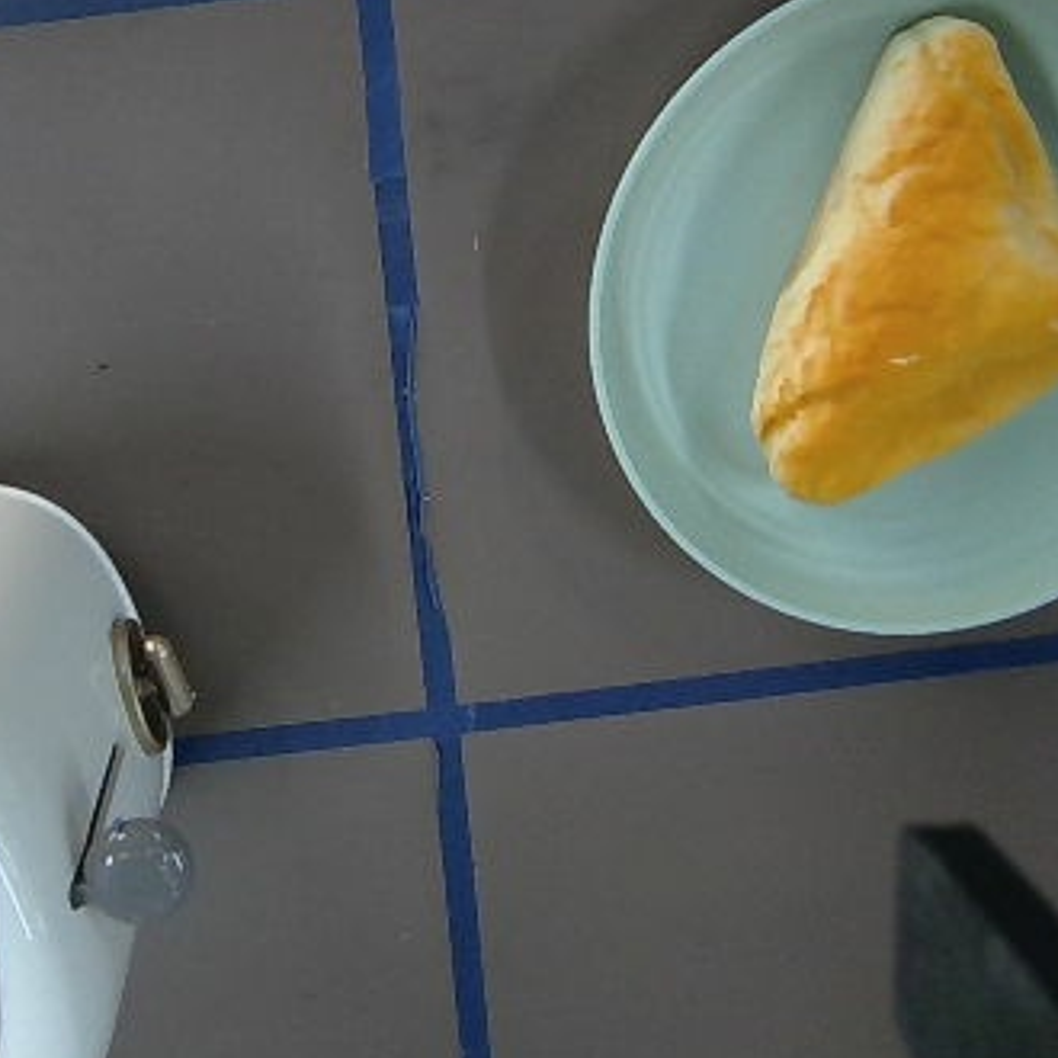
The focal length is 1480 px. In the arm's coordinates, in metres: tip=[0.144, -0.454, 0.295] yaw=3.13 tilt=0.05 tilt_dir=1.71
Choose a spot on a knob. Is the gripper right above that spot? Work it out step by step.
Knob: pixel (139, 867)
Going straight down, the gripper lands at: (358, 374)
Offset right in the picture ≈ -0.054 m
Offset up in the picture ≈ -0.085 m
Picture right, in the arm's axes = (cos(yaw), sin(yaw)) = (cos(3.13), sin(3.13)) = (-1.000, 0.012)
Picture up, in the arm's axes = (-sin(yaw), cos(yaw)) = (-0.012, -1.000)
Move = offset right × picture right + offset up × picture up = -0.054 × (-1.000, 0.012) + (-0.085) × (-0.012, -1.000) = (0.055, 0.084) m
New position = tip + move = (0.144, -0.454) + (0.055, 0.084) = (0.199, -0.370) m
Length of the move = √(0.055² + 0.084²) = 0.100 m
Lined up (within 0.02 m)? 0.100 ≥ 0.02, so no
